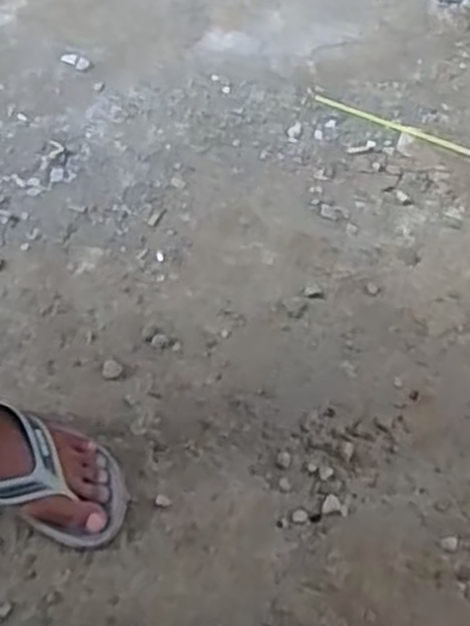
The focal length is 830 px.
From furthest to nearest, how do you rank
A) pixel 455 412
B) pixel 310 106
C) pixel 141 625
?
pixel 310 106
pixel 455 412
pixel 141 625

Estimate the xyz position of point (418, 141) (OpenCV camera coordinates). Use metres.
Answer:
(0.277, -0.258, 1.222)

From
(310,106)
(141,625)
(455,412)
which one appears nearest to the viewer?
(141,625)

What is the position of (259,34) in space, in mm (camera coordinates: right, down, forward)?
(40, -451, 1295)

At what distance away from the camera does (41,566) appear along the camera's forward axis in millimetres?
953

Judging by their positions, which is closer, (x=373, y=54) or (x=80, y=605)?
(x=80, y=605)

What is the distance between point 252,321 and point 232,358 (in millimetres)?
58

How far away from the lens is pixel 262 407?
3.401 ft

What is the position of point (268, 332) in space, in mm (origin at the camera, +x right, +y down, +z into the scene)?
(43, 23, 1086)

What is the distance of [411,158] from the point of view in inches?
47.63

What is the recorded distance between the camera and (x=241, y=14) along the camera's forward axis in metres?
1.300

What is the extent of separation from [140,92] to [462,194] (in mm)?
518

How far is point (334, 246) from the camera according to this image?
114.0 centimetres

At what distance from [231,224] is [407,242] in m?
0.246

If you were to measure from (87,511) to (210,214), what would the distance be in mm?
429

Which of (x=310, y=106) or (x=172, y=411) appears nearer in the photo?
(x=172, y=411)

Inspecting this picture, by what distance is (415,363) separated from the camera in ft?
3.462

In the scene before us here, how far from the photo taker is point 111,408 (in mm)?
1042

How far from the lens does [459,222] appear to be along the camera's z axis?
1.158m

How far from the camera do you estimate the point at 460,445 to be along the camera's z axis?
1000 mm

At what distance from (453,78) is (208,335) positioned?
58.1 centimetres

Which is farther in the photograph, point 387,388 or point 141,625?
point 387,388

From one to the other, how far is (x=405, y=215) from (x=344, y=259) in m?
0.119
